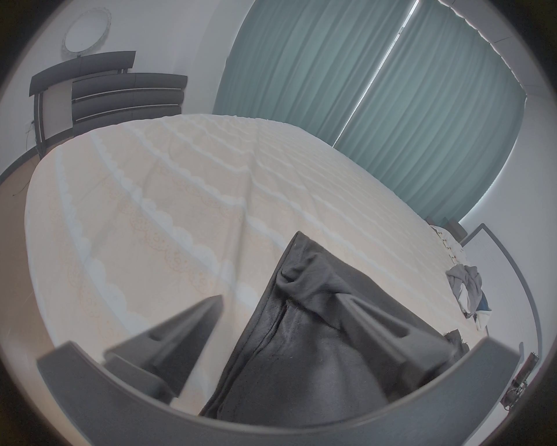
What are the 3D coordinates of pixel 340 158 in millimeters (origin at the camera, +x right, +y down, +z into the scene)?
(401, -417, 873)

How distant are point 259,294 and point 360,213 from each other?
12.52 inches

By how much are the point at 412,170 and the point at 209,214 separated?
5.873ft

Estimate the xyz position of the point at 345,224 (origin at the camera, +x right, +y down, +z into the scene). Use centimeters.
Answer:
(12.7, 0.3, 26.7)

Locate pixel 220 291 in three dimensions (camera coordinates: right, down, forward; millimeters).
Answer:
(-46, 54, 109)

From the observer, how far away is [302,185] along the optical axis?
29.9cm

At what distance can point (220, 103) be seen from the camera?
1.615 meters

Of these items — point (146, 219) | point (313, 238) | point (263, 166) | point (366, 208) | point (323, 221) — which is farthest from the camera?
point (366, 208)

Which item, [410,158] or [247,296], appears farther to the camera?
[410,158]

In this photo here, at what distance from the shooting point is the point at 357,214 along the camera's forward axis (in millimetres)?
331

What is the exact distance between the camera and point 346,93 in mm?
1062

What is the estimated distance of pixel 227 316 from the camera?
0.099 metres

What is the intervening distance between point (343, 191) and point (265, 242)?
320 millimetres

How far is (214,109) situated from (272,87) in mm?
916

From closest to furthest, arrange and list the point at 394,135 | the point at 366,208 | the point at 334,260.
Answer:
the point at 334,260 → the point at 366,208 → the point at 394,135

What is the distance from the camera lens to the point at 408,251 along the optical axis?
1.097 ft

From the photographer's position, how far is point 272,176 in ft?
0.883

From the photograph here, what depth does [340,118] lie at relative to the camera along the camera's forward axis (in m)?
1.213

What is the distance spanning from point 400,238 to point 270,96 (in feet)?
5.953

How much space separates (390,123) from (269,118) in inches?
49.91

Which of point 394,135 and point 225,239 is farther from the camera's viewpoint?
point 394,135

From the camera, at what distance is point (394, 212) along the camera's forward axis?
1.824 feet
